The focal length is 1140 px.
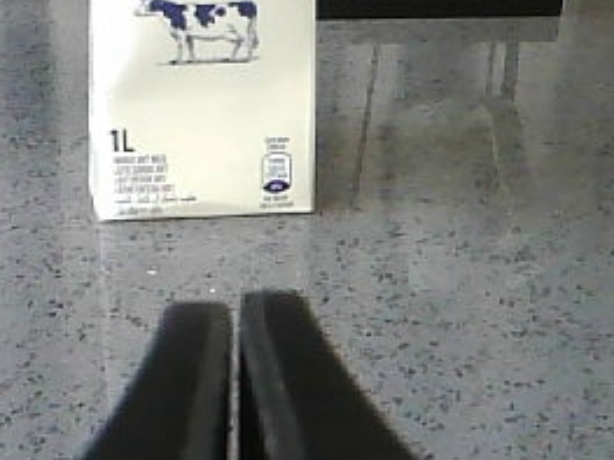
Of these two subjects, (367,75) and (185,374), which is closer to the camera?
(185,374)

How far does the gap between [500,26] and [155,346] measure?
0.497 metres

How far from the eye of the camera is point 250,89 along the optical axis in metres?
0.370

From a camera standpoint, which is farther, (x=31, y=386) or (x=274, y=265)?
(x=274, y=265)

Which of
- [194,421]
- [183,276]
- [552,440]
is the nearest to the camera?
[194,421]

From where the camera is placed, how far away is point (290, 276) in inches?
14.34

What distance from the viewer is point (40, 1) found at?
1.937 ft

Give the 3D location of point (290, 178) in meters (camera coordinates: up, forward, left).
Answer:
(0.017, 0.389, 0.006)

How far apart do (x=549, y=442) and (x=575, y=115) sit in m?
0.212

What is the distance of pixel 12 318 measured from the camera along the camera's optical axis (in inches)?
13.35

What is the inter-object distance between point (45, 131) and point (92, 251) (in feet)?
0.309

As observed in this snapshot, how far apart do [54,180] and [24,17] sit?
18.5cm

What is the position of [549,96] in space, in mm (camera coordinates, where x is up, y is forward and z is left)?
(58, 498, -105)

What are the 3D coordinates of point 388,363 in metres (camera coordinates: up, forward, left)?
(-0.036, 0.327, -0.023)

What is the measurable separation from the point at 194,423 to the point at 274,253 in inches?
11.29

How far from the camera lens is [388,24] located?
0.573m

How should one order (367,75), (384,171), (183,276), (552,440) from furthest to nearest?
(367,75) → (384,171) → (183,276) → (552,440)

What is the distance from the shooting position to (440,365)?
1.076 feet

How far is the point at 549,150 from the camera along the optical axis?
449 millimetres

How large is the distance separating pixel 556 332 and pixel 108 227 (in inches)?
5.85

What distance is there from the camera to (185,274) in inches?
14.30

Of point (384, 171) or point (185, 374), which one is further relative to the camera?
point (384, 171)

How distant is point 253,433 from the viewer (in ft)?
0.318
